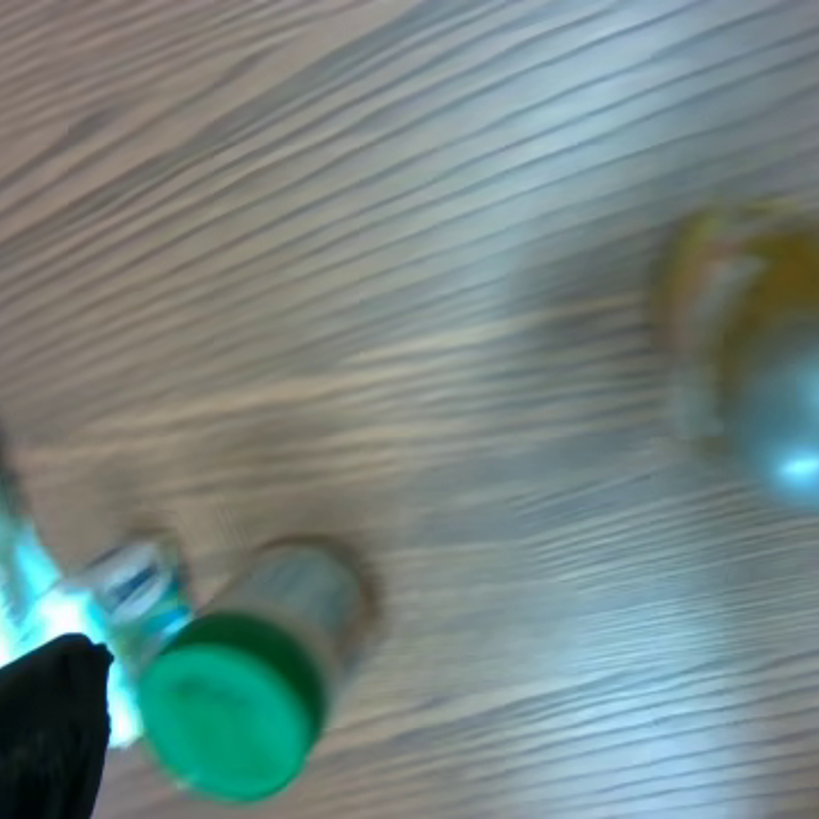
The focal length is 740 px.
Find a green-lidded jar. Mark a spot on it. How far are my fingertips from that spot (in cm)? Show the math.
Where the fingertips would meet: at (496, 676), depth: about 9.5 cm
Green-lidded jar: at (244, 679), depth: about 25.0 cm
Forward = object depth - fingertip depth = 25.0 - 9.5 = 15.5 cm
Right of the fingertips: about -8.6 cm
Down from the fingertips: about 5.8 cm
Distance = sqrt(forward^2 + right^2 + down^2) = sqrt(15.5^2 + (-8.6)^2 + 5.8^2) = 18.7 cm
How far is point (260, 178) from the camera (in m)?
0.286
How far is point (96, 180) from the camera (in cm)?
29.7
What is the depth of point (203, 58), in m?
0.276
